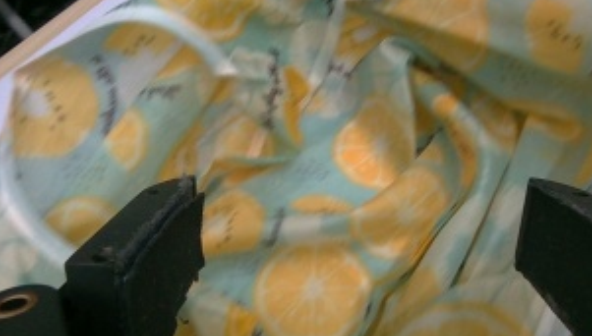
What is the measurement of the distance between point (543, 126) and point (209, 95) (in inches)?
5.66

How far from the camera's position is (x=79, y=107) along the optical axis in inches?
7.27

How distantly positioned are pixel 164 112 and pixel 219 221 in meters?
0.056

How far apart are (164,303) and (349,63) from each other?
7.64 inches

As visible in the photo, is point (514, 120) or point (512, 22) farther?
point (514, 120)

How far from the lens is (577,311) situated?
0.073 meters

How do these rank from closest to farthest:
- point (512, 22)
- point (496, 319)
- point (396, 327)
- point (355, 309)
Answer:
point (496, 319)
point (396, 327)
point (512, 22)
point (355, 309)

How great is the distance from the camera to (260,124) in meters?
0.204

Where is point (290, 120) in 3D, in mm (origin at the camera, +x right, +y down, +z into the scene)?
(-3, -22, 204)

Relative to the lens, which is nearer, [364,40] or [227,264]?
[227,264]

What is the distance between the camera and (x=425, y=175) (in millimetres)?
190

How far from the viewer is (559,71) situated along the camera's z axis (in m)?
0.150

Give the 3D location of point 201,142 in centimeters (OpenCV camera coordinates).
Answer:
(-4.3, -1.2, 19.9)

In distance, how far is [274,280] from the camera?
0.629 ft

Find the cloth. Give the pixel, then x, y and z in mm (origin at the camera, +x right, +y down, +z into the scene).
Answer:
(349,136), at (29, -17, 232)

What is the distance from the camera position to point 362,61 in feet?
0.733

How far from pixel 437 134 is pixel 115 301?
0.176 metres

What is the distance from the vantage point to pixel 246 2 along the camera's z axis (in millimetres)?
186
